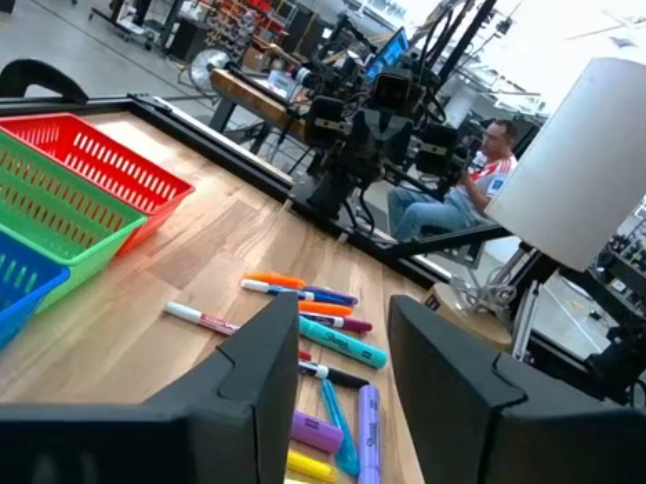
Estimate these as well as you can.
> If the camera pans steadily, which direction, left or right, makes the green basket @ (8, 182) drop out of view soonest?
Right.
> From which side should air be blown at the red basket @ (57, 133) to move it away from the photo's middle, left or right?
Right.
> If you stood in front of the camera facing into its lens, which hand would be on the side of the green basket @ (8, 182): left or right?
Right.
